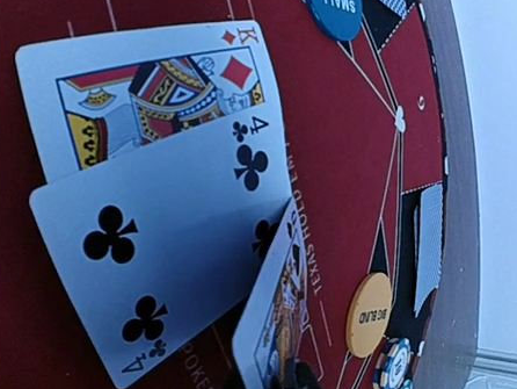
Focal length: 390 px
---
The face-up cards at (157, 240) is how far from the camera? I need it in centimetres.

10.4 centimeters

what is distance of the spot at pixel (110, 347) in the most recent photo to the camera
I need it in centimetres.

9.5 centimeters

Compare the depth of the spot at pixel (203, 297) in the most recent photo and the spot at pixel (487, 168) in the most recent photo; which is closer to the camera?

the spot at pixel (203, 297) in the most recent photo

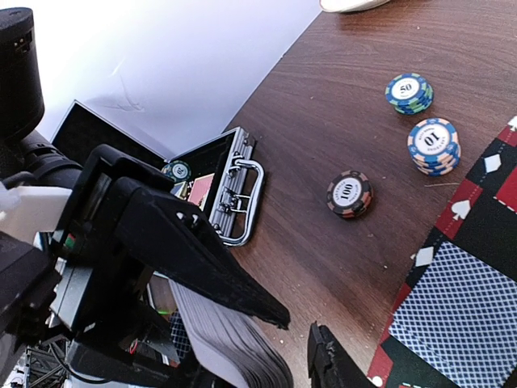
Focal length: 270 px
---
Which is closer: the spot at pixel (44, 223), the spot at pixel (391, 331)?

the spot at pixel (44, 223)

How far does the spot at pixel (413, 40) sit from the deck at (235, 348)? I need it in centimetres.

33.0 centimeters

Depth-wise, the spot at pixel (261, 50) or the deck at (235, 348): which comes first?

the deck at (235, 348)

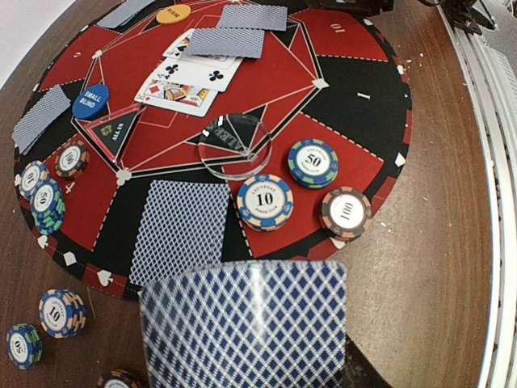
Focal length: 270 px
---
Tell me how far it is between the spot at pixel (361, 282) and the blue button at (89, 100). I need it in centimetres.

32.0 centimeters

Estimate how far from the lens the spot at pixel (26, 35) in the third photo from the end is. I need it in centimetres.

7.5 centimeters

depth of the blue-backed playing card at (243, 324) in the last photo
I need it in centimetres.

5.7 centimeters

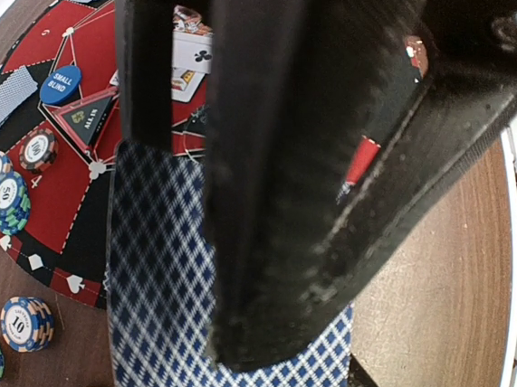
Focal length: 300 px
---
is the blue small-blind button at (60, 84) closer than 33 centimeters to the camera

yep

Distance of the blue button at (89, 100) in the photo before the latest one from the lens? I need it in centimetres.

24.3 centimeters

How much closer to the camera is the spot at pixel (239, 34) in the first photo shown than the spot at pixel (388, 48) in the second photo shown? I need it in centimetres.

14.3 centimeters

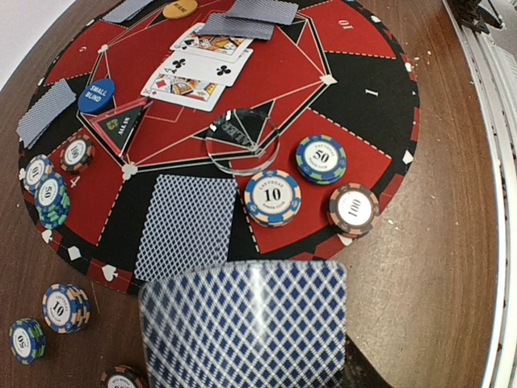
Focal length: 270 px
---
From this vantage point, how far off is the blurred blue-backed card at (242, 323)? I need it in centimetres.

5.8 centimeters

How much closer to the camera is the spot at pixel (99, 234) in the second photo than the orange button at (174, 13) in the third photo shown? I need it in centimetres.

20.7 centimeters

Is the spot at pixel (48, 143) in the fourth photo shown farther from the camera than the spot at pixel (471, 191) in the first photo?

nope

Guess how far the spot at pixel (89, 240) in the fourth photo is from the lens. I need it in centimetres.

19.3 centimeters

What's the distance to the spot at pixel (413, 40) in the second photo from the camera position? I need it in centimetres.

24.4 centimeters

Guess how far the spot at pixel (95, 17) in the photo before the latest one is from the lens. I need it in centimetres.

28.4 centimeters

